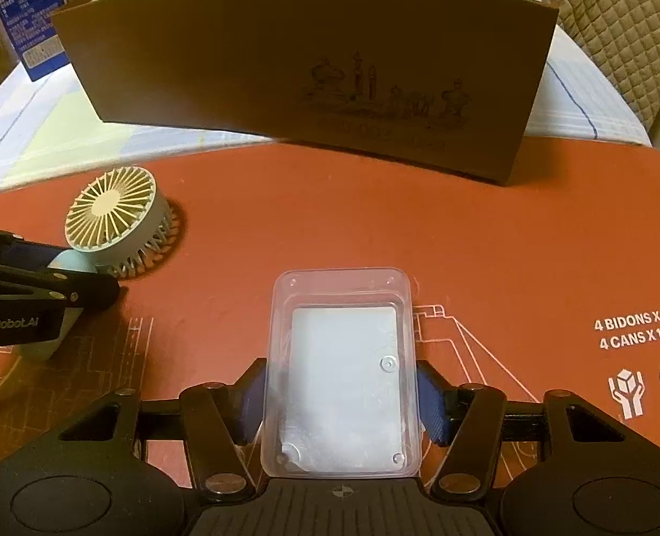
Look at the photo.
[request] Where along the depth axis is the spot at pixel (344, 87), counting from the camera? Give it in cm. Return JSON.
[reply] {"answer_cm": 20.7}
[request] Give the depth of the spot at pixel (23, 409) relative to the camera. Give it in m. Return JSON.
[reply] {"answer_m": 0.169}
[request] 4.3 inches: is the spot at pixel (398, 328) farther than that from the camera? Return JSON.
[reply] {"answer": true}
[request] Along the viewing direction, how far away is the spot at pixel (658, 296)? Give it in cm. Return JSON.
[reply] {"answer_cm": 17.6}
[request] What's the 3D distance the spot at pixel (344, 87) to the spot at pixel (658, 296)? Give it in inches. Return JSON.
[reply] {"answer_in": 8.7}
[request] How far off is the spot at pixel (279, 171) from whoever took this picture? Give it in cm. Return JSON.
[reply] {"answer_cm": 24.8}
